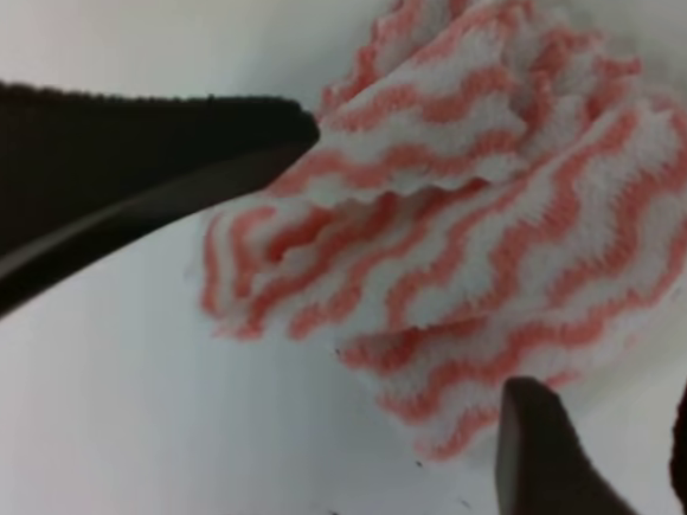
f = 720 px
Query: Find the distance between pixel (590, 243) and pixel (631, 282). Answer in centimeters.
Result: 1.4 cm
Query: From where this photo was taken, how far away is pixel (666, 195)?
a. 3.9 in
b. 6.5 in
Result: b. 6.5 in
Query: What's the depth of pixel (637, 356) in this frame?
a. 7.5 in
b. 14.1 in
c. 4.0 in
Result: a. 7.5 in
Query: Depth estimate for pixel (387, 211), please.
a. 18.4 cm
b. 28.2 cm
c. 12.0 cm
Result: a. 18.4 cm
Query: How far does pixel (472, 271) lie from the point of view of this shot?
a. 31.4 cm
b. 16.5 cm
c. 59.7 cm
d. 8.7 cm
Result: b. 16.5 cm
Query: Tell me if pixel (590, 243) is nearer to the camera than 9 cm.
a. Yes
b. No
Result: b. No
